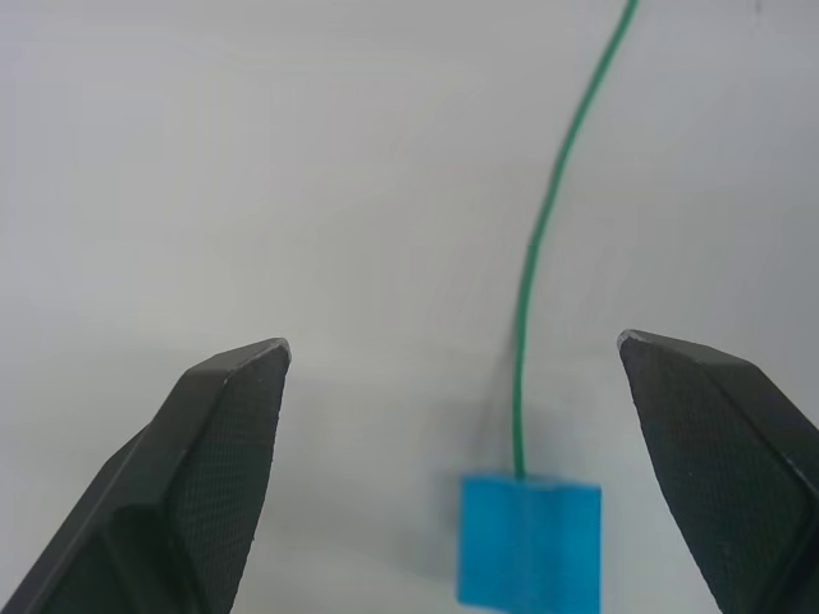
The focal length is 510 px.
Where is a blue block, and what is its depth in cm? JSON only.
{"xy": [530, 531], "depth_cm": 10.3}
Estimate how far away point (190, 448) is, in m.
0.061
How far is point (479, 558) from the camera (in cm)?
10.6
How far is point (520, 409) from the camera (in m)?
0.135
